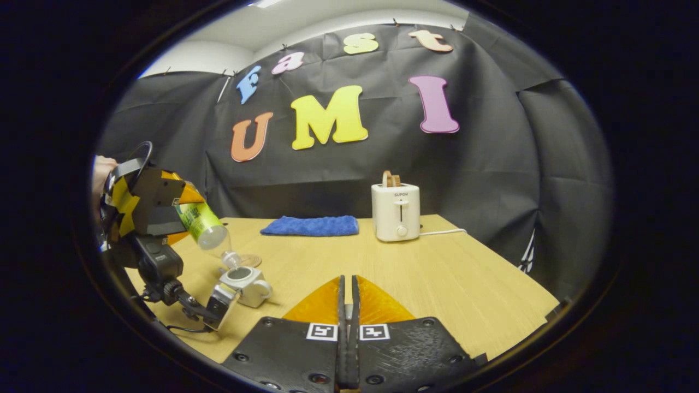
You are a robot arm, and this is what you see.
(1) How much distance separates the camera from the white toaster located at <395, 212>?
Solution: ~440 millimetres
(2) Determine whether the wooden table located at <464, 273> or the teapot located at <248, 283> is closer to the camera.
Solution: the teapot
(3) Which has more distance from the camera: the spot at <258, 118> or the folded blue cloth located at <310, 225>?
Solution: the spot at <258, 118>
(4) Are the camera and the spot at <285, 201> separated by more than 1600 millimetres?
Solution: nope
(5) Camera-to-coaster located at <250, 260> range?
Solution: ~357 millimetres
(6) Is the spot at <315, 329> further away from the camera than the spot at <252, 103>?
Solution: nope
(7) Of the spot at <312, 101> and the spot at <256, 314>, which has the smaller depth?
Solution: the spot at <256, 314>
